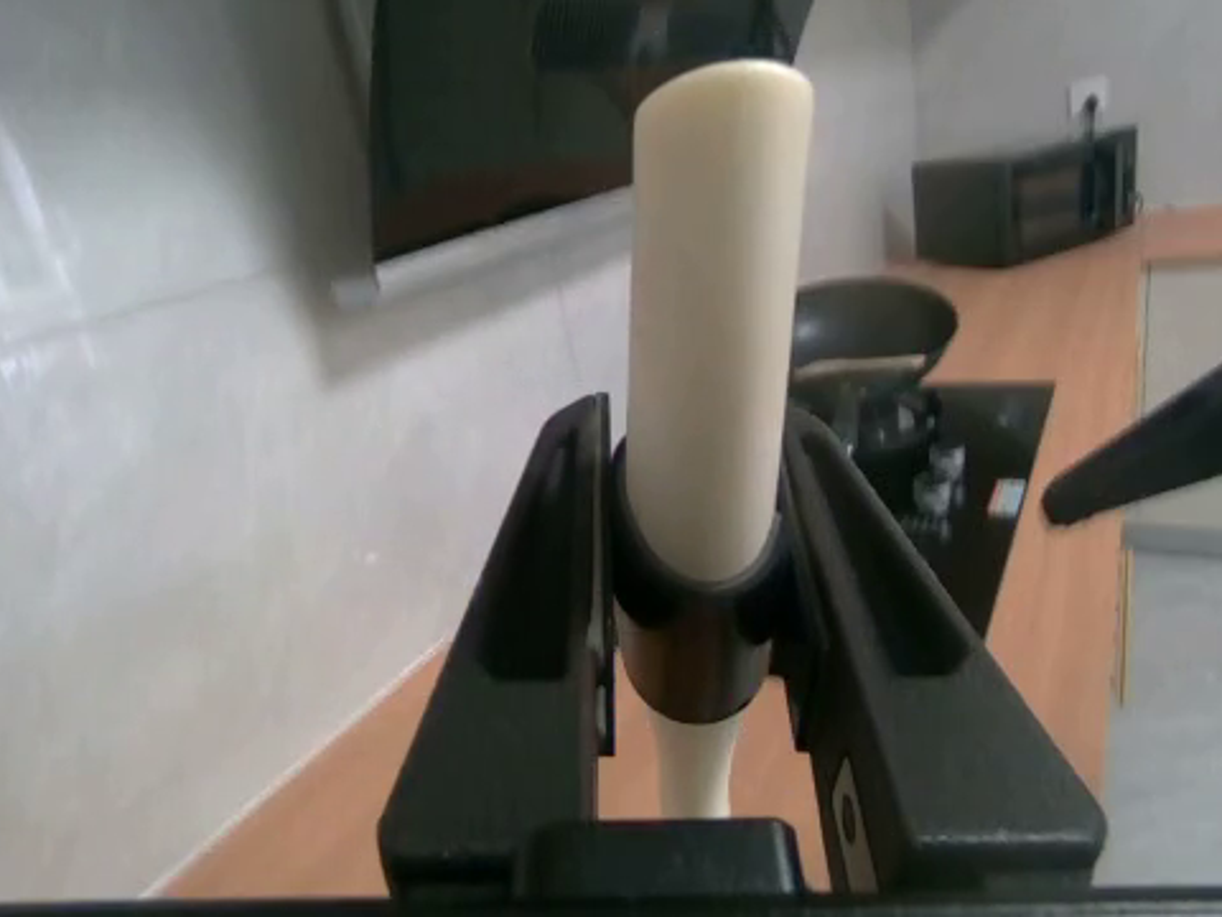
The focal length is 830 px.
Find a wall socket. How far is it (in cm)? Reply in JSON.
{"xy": [1085, 90], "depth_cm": 161.8}
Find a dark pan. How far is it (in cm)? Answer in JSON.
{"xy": [869, 322], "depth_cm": 114.0}
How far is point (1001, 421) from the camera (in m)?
1.03
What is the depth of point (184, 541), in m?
0.58
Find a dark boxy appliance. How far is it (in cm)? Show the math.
Pixel: (1027, 197)
Endpoints: (917, 222), (1133, 185)
Size in pixels = √((1133 − 917)² + (222 − 185)²) = 219 px
True size ≈ 40.6 cm
Depth = focal length × true size ÷ size in pixels = 830 × 40.6 ÷ 219 = 153.9 cm
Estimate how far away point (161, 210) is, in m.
0.55
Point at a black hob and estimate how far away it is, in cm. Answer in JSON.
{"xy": [971, 485], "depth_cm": 91.0}
